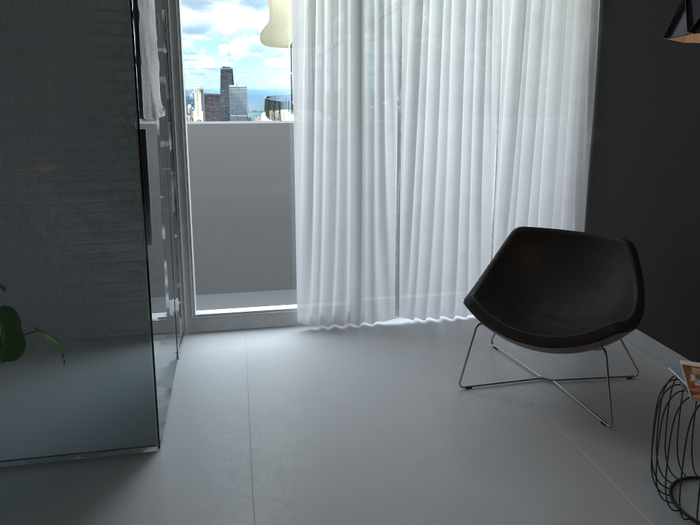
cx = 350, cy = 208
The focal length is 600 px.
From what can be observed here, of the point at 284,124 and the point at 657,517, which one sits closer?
the point at 657,517

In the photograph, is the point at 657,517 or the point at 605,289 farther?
the point at 605,289

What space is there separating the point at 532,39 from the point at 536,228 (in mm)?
1163

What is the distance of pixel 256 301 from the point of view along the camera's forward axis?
3.67 metres

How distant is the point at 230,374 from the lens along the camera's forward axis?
3059 mm

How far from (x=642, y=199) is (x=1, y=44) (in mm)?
3087

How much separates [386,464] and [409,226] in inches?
61.5

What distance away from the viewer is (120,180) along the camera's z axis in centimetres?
219

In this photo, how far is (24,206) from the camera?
2.15 meters

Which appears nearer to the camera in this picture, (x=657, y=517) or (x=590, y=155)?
(x=657, y=517)

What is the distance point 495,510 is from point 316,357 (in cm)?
139

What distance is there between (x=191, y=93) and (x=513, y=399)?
7.60 ft

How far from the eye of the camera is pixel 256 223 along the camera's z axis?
3.58m

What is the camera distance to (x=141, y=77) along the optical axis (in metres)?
2.25

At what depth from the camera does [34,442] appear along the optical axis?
91.1 inches

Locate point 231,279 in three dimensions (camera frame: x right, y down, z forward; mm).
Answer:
(-711, 423, 3620)

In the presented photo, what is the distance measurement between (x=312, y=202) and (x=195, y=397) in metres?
1.23

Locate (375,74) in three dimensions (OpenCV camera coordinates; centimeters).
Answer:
(15, -76, 345)

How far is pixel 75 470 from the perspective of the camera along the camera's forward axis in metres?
2.28

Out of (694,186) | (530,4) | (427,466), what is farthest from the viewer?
(530,4)

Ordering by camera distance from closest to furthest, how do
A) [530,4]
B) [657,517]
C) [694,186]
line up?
1. [657,517]
2. [694,186]
3. [530,4]

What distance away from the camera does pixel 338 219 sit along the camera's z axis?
3.56m

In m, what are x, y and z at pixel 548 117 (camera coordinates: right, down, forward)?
(1.21, -0.55, 3.69)
